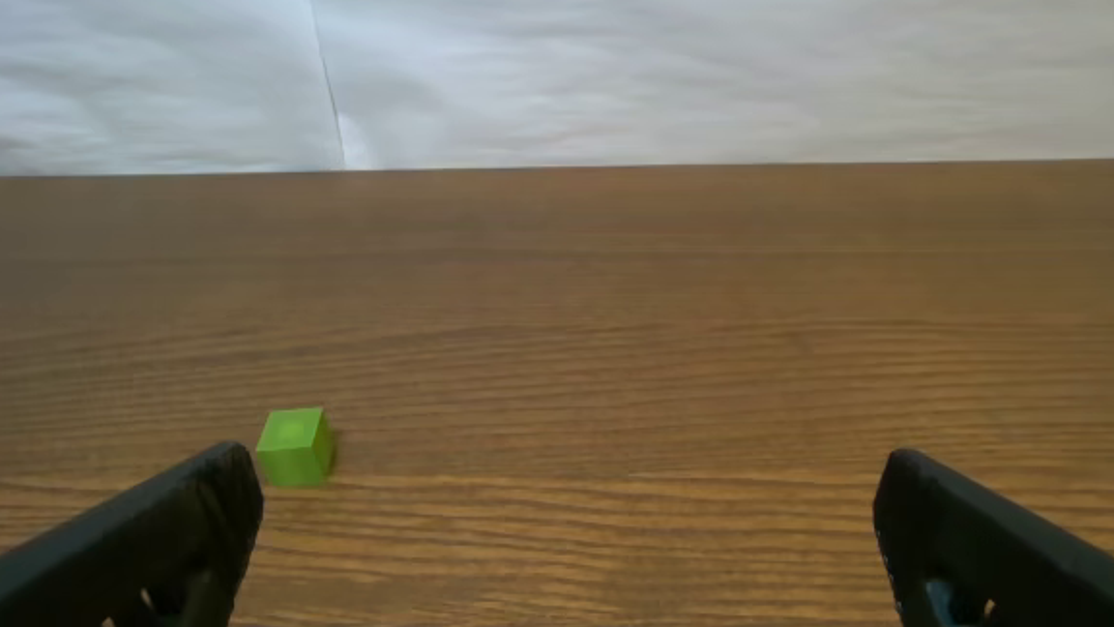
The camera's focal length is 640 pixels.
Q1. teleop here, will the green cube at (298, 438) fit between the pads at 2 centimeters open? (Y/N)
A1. N

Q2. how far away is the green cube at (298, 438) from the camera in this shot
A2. 0.300 meters

